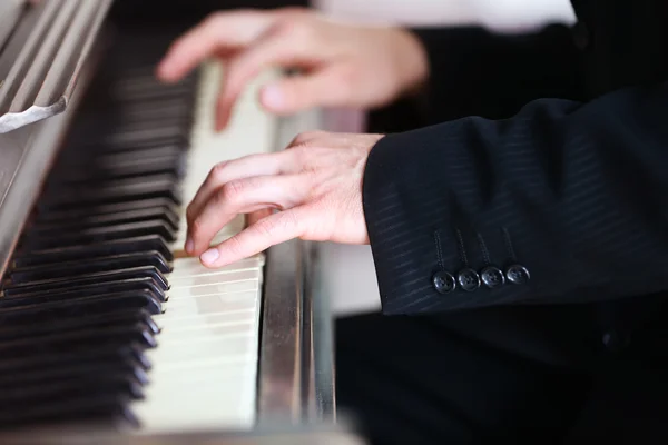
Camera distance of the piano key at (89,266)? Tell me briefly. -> Looking through the camera, the piano key at (89,266) is about 0.641m away.
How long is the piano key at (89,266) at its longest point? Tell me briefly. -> Lengthwise, the piano key at (89,266) comes in at around 0.093m.
